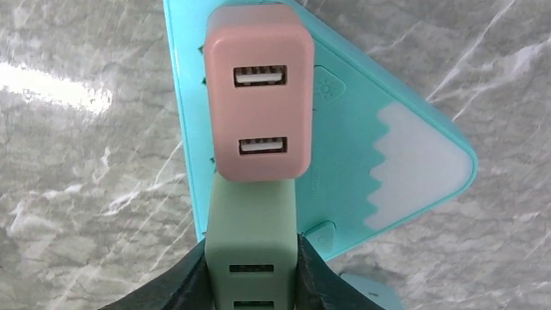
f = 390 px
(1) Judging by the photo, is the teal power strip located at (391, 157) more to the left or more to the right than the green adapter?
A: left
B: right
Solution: B
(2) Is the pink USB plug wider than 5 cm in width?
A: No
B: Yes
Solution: A
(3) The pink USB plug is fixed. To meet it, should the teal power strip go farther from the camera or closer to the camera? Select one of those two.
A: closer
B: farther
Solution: A
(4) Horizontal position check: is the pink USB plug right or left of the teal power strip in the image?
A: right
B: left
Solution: B
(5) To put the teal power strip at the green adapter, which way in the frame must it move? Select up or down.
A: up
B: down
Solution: B
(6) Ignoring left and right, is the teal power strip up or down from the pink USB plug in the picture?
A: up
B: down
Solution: B
